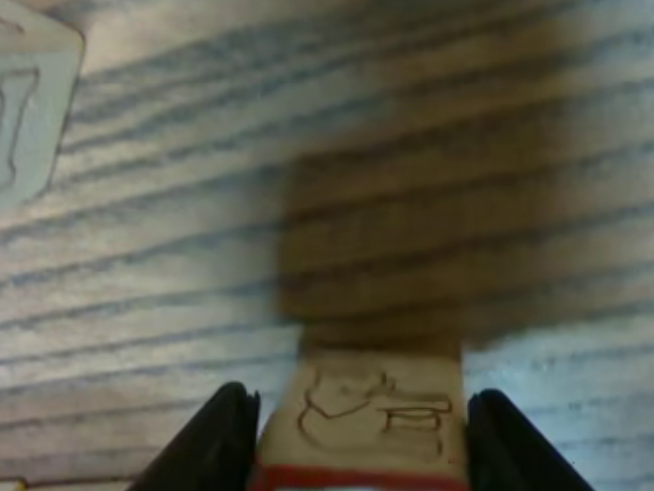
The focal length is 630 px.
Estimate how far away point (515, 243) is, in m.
0.103
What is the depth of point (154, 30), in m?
0.101
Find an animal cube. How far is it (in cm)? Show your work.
Pixel: (361, 457)
Endpoints: (259, 447), (464, 447)
Apparent size = 464 - 259 = 205 px
Real size ≈ 2.6 cm
Depth = focal length · real size / apparent size = 630 · 2.6 / 205 = 8.0 cm
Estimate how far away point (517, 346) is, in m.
0.108
